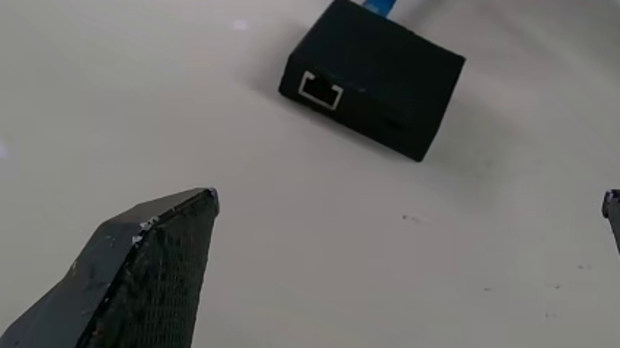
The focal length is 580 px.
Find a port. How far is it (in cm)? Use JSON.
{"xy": [316, 88], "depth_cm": 19.2}
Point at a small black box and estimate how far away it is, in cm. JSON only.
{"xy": [364, 72], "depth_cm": 19.4}
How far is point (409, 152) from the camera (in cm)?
19.6
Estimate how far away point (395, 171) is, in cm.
19.2
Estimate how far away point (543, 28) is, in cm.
26.3
